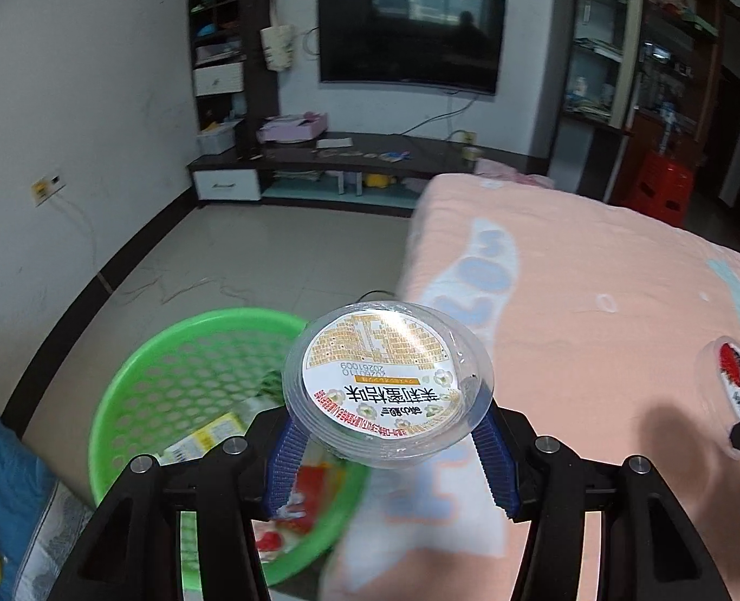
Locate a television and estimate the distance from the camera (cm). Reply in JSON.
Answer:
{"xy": [411, 38], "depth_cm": 142.2}

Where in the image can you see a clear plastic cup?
(389,385)

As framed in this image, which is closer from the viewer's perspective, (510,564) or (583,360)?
(510,564)

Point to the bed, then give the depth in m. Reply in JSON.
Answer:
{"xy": [606, 276], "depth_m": 0.325}

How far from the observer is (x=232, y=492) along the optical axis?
0.191 feet

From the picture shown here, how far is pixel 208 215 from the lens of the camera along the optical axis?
1753mm

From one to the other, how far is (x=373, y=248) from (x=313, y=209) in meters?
0.489

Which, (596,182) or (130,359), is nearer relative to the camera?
(130,359)

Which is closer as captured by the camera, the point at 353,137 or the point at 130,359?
the point at 130,359

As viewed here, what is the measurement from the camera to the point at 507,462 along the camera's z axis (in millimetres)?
72

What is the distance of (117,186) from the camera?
1.191 meters

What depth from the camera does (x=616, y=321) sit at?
0.274 metres

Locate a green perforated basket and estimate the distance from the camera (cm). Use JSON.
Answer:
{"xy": [135, 390], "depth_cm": 27.6}

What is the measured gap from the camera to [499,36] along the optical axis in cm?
130.0

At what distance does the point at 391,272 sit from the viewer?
1.373 metres

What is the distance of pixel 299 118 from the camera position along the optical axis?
181.8 cm

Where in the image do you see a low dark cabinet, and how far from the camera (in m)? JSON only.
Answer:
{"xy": [335, 160], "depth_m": 1.549}

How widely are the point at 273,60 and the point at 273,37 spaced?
152 millimetres

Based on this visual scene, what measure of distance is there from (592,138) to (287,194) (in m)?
1.834

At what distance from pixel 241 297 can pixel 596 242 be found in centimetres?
120.7

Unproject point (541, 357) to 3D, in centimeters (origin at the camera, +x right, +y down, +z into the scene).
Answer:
(14.1, 4.7, 24.8)

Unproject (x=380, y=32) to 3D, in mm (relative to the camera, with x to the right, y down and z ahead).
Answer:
(35, -1497, 1424)
